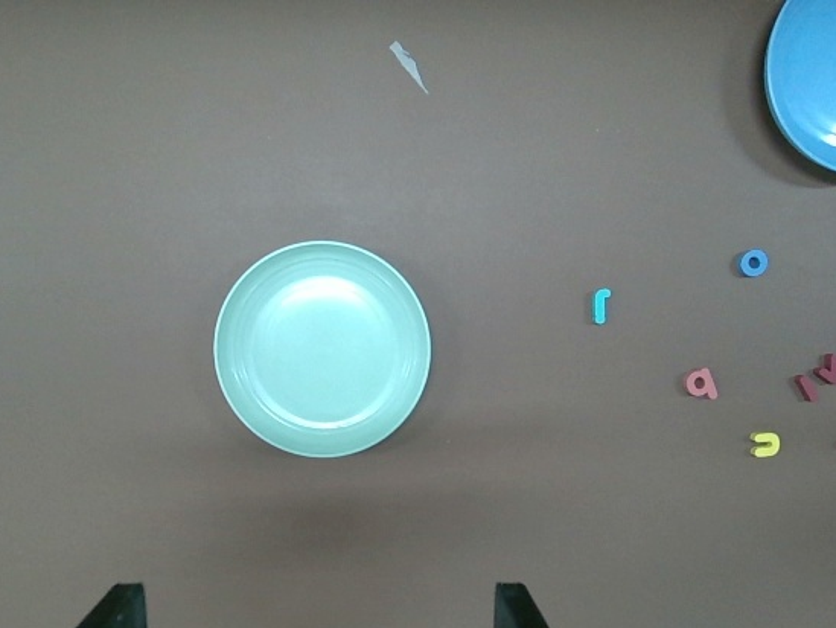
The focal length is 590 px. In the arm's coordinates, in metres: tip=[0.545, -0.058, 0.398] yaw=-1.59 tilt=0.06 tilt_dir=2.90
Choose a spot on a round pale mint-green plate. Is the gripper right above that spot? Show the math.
Round pale mint-green plate: at (322, 331)
Going straight down, the gripper lands at: (354, 377)
Gap right in the image ≈ -0.029 m
Gap up in the image ≈ 0.043 m
Image right, in the arm's axes = (cos(yaw), sin(yaw)) = (cos(-1.59), sin(-1.59)) = (-0.019, -1.000)
Image up, in the arm's axes = (-sin(yaw), cos(yaw)) = (1.000, -0.019)
Move = gap right × image right + gap up × image up = -0.029 × (-0.019, -1.000) + 0.043 × (1.000, -0.019) = (0.044, 0.028) m
Goal = tip + move = (0.545, -0.058) + (0.044, 0.028) = (0.589, -0.030) m
Length of the move = √(0.044² + 0.028²) = 0.052 m
Lined up (within 0.02 m)? 0.052 ≥ 0.02, so no
